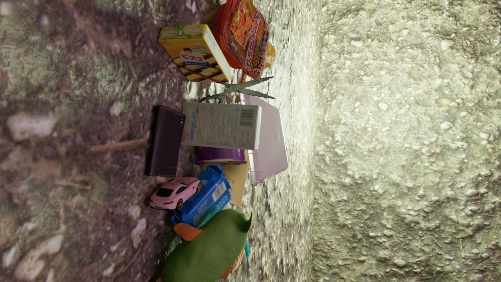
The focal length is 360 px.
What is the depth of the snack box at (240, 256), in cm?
100.7
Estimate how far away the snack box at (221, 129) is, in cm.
69.2
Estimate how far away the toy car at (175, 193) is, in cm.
64.6
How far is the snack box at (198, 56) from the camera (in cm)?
66.2
